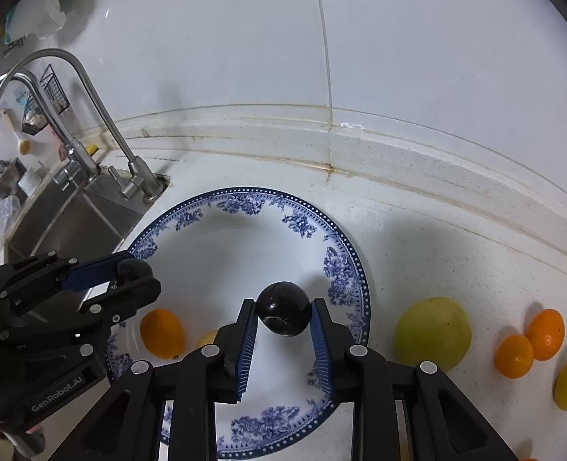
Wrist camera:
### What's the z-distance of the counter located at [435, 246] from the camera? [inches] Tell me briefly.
7 inches, roughly.

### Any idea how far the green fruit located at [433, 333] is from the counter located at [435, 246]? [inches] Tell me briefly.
That's roughly 4 inches.

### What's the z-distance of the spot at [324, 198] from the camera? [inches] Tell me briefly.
It's about 8 inches away.

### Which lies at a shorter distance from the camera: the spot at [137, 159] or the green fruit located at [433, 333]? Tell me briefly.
The green fruit located at [433, 333] sits closer.

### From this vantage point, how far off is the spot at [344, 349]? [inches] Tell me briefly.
Roughly 3 inches from the viewpoint.

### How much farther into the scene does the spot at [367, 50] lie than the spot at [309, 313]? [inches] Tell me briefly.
Just about 1 inch.

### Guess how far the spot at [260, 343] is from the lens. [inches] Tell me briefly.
That's 6 inches.

